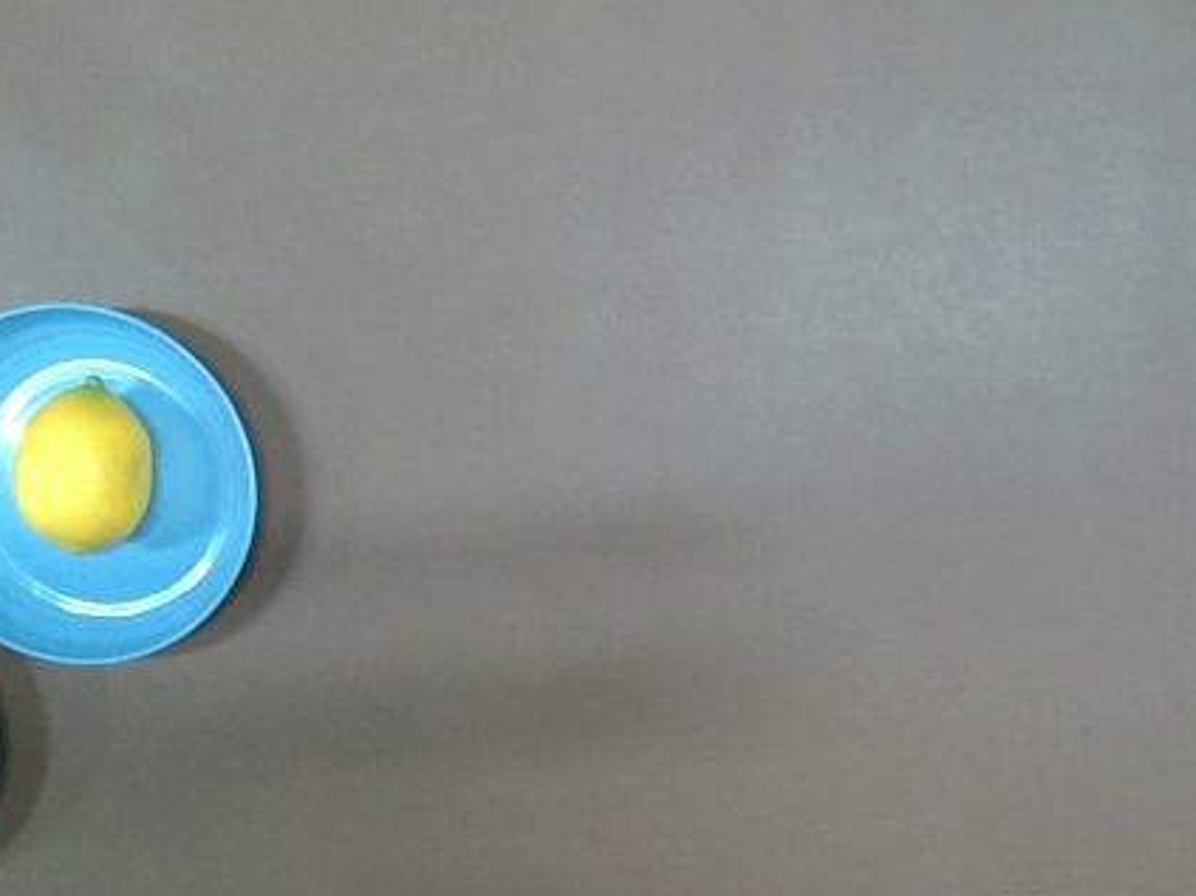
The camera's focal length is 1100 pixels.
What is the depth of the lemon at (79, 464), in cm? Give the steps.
Actual size ≈ 7.9 cm
Edges: (49, 403), (119, 542)
Size in pixels = √((119 - 49)² + (542 - 403)²) = 156 px
Depth = focal length × actual size / size in pixels = 1100 × 7.9 / 156 = 55.7 cm
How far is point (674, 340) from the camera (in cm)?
60.7
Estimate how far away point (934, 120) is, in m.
0.590
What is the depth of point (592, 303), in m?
0.604
